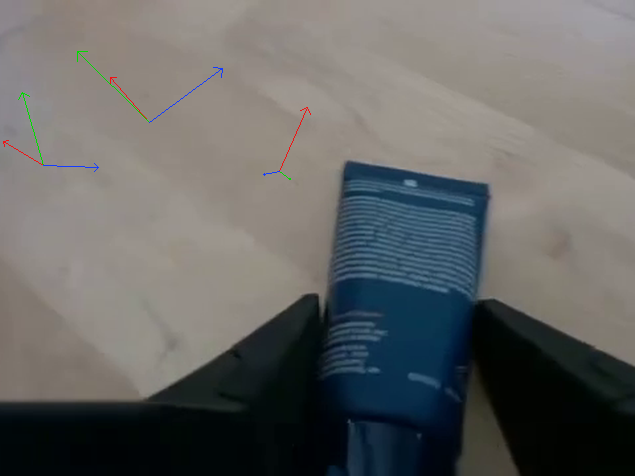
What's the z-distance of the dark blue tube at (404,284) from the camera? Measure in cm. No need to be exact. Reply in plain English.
Its depth is about 9 cm.
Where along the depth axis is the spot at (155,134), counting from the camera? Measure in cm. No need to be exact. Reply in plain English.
Approximately 13 cm.
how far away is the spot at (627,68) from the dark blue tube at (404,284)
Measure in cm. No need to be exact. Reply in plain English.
About 13 cm apart.
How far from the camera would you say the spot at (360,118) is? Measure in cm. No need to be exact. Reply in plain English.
It's about 13 cm away.
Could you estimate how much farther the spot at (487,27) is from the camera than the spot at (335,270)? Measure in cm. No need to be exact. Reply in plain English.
Estimated 6 cm.
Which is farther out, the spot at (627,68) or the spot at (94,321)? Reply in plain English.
That's the spot at (627,68).
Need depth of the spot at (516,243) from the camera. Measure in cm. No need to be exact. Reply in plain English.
11 cm from the camera.
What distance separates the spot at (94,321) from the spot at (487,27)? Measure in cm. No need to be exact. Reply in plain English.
Roughly 16 cm in a straight line.
